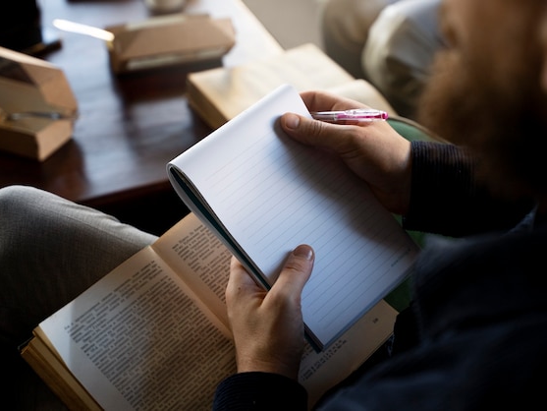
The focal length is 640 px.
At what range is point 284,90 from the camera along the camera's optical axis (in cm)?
74

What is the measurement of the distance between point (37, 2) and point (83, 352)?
86 centimetres

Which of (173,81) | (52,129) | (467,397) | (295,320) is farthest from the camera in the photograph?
(173,81)

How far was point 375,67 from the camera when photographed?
1433mm

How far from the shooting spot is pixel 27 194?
0.82 metres

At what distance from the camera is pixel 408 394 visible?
17.4 inches

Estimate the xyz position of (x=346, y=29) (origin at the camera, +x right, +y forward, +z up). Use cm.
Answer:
(18, 157, 43)

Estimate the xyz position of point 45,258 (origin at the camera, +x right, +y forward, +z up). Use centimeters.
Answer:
(-28, 78, -6)

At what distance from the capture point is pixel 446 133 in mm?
551

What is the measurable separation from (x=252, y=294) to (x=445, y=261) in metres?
0.25

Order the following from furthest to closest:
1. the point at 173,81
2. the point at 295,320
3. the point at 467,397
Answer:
the point at 173,81, the point at 295,320, the point at 467,397

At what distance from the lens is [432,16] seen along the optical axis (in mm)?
1353

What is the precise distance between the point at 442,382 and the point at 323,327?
26cm

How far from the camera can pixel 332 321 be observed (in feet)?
2.25

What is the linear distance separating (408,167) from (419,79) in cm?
64

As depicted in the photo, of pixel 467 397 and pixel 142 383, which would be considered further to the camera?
pixel 142 383

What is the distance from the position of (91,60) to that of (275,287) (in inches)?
29.2

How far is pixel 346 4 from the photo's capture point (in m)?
1.53

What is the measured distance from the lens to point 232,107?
1070mm

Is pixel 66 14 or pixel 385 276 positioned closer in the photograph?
pixel 385 276

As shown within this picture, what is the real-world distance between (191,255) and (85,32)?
0.67 meters

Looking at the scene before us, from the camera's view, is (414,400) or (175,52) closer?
(414,400)

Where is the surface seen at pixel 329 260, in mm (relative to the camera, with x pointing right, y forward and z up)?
(62, 705, -60)
